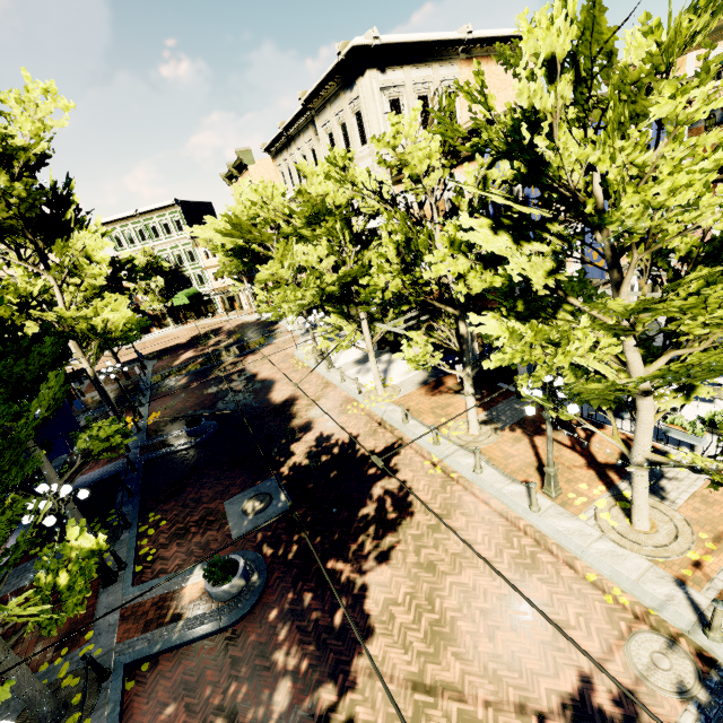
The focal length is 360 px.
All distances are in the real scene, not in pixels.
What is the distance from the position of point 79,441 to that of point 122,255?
43.9 metres

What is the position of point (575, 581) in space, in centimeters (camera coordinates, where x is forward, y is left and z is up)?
(786, -465, -478)

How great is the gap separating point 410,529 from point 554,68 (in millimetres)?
10134

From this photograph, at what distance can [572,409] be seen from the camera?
26.8 feet

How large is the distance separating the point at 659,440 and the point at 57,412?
19.5m

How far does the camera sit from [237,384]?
23422mm

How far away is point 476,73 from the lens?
15.2 ft

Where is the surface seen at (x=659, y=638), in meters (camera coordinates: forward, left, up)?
(6.62, -5.45, -5.08)

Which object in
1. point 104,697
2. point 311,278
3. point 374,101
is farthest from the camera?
point 374,101

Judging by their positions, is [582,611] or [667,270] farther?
[582,611]

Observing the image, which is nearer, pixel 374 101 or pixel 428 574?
pixel 428 574

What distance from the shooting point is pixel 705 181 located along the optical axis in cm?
412

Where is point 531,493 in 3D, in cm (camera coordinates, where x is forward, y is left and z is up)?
(937, -441, -341)

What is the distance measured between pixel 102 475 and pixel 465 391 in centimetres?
1656

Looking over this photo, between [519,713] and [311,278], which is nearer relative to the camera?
[519,713]

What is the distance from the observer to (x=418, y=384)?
57.0 feet

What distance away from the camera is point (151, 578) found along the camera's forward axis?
34.9ft

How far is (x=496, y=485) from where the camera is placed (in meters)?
10.6

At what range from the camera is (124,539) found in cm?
1225

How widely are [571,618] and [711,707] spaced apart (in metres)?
2.05

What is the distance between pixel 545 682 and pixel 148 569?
10750mm

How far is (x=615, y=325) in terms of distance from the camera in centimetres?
548

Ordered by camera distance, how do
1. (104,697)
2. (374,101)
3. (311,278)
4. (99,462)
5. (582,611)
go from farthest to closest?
(99,462) > (374,101) > (311,278) > (104,697) > (582,611)
